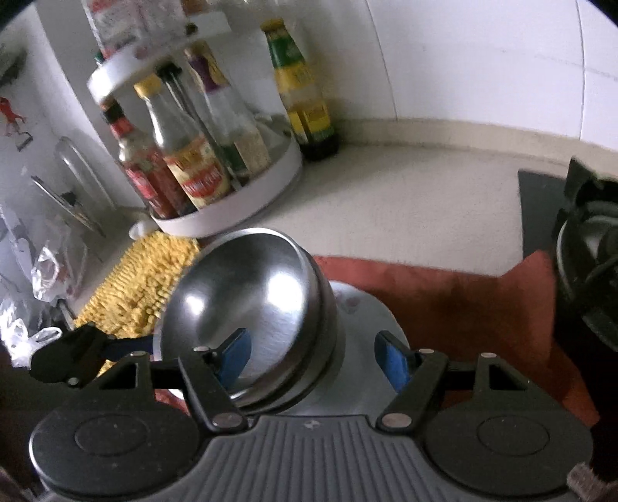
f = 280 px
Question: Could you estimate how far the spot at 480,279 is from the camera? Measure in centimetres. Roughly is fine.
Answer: around 24 centimetres

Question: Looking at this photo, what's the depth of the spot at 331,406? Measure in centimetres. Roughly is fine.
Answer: around 19 centimetres

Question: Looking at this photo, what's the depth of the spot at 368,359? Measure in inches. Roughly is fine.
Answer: around 8 inches

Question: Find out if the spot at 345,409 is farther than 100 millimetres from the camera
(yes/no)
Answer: yes

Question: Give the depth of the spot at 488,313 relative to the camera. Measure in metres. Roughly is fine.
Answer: around 0.21 metres

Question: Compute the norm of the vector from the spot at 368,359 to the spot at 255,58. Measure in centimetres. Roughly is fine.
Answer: around 54 centimetres

